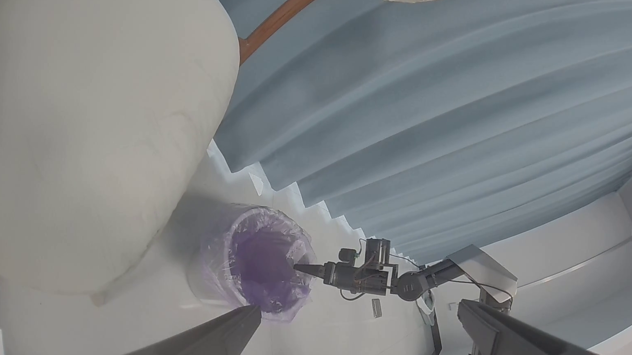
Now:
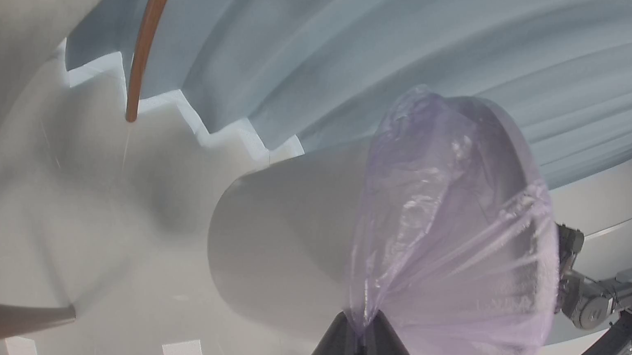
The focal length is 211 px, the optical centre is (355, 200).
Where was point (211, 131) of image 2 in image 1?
[232, 171]
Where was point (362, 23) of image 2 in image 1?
[357, 106]
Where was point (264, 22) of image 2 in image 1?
[291, 101]
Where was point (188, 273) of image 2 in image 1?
[204, 282]
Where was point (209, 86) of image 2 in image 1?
[238, 137]
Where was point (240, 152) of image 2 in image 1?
[249, 189]
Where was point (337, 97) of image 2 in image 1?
[334, 157]
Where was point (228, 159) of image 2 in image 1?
[240, 194]
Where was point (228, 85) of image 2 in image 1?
[255, 139]
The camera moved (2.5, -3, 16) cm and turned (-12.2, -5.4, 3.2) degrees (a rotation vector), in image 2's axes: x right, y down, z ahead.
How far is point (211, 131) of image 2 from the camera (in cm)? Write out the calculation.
In image 1: (232, 171)
Lens distortion: too large to triangulate
Estimated depth ≈ 45.6 cm
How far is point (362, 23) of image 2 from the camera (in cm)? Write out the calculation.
In image 1: (357, 106)
Lens distortion: too large to triangulate
Estimated depth ≈ 35.3 cm
